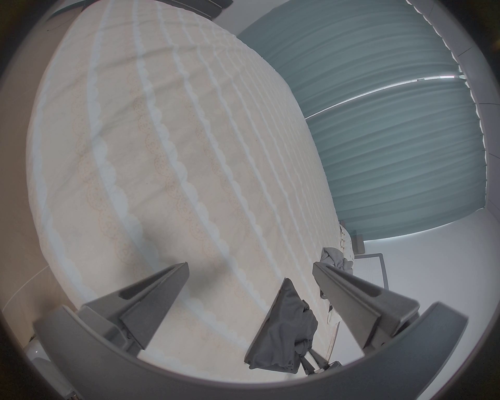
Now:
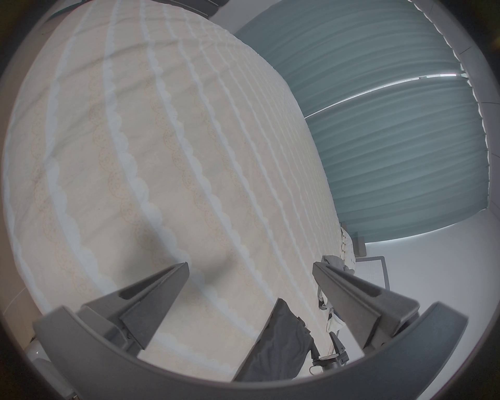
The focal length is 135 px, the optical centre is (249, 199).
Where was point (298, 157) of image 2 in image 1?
[300, 155]
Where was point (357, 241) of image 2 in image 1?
[356, 238]
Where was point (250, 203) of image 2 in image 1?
[262, 191]
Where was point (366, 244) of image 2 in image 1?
[365, 242]
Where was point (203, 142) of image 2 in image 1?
[225, 138]
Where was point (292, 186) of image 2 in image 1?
[294, 181]
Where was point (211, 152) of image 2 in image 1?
[231, 146]
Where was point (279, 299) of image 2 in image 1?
[286, 279]
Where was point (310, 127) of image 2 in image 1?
[310, 127]
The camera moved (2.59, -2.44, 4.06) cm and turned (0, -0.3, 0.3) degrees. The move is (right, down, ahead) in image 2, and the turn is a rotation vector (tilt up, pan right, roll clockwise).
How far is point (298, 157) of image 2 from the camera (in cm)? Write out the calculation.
In image 1: (300, 155)
Lens distortion: small
With the camera's turn undone = (300, 155) rotated by (0, 0.3, -0.3) degrees = (301, 155)
Shift in x = 301 - 298 = 3 px, too small to triangulate
Estimated depth ≈ 52.4 cm
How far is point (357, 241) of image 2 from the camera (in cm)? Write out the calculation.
In image 1: (356, 238)
Lens distortion: too large to triangulate
Estimated depth ≈ 142.1 cm
